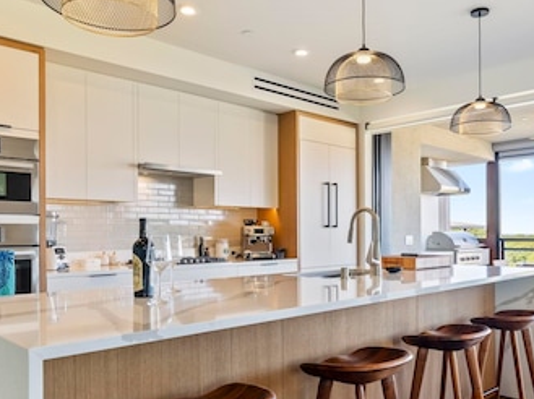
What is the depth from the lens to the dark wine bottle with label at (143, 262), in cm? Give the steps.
Opposite edges: (142, 217), (141, 297)
True size across the view ≈ 30.8 cm
Size in pixels = √((142 - 141)² + (297 - 217)²) = 80 px
Focal length ≈ 510 px
Depth = focal length × true size / size in pixels = 510 × 30.8 / 80 = 196.3 cm
